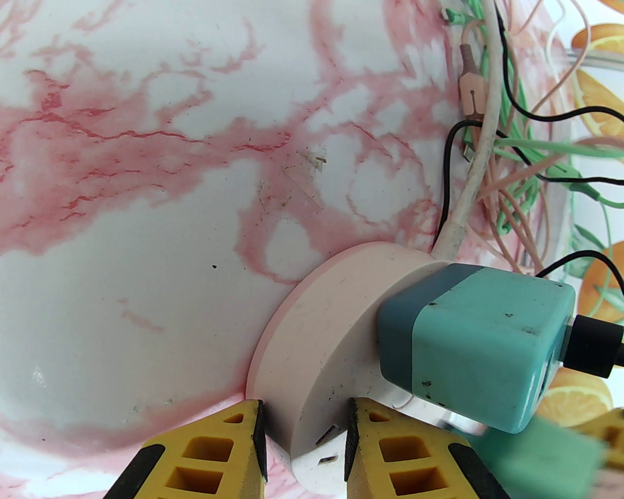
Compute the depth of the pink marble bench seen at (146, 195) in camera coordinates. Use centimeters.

7.1

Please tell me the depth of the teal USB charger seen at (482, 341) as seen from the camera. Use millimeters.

58

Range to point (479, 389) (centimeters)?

5.9

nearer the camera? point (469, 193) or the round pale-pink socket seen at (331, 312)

round pale-pink socket seen at (331, 312)

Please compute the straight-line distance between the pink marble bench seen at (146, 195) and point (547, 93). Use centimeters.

39.7

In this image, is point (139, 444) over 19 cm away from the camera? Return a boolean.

false

